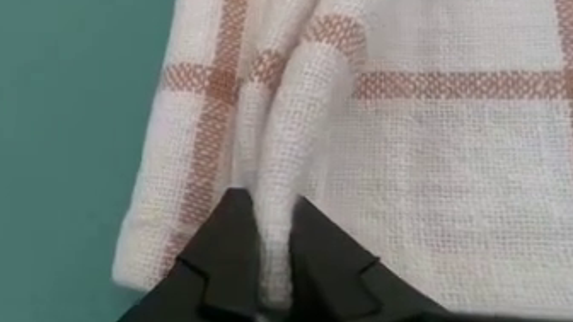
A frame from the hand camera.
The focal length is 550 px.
Prompt: closer one? the spot at pixel (277, 288) / the spot at pixel (572, 273)
Response: Closer: the spot at pixel (277, 288)

Prompt: is the spot at pixel (544, 0) further away than 300 mm from cam
Return a boolean.
Response: False

Prompt: Say the depth of the spot at pixel (490, 58). Answer in mm.
Response: About 140 mm from the camera.

Prompt: Please estimate how far the spot at pixel (539, 162) lies from the spot at pixel (544, 0). Answer in mm.
Response: I'd say 41 mm.

Prompt: Estimate the distance that separates the spot at pixel (447, 263) and the spot at pixel (572, 273). Answer in mm.
Response: ~26 mm

Prompt: Quick one: depth of the spot at pixel (198, 280)? Answer in mm.
Response: Depth: 69 mm.

Prompt: If I'm looking through this camera, how far away is the spot at pixel (447, 263)? Answer in mm.
Response: It's 129 mm away.

